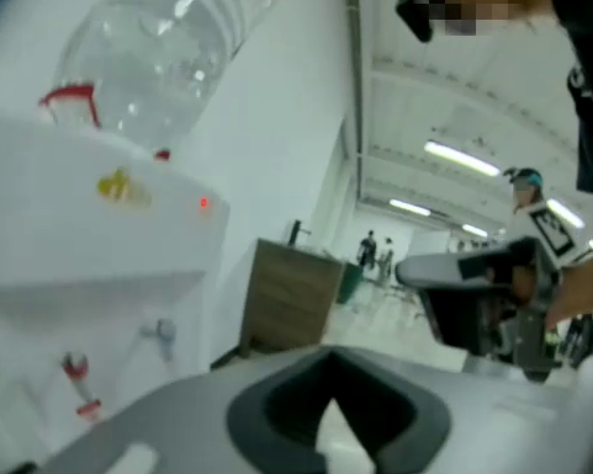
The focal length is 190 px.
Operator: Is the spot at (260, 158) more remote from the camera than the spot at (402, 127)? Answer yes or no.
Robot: no
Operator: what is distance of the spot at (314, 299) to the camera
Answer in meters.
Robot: Its depth is about 0.90 m.
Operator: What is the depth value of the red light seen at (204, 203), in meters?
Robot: Somewhere near 0.23 m.
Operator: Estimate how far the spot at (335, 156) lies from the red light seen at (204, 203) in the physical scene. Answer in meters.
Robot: I get 3.28 m.
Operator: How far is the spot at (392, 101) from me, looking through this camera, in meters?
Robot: The depth is 2.00 m.
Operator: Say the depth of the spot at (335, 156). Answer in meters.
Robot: Close to 3.10 m.
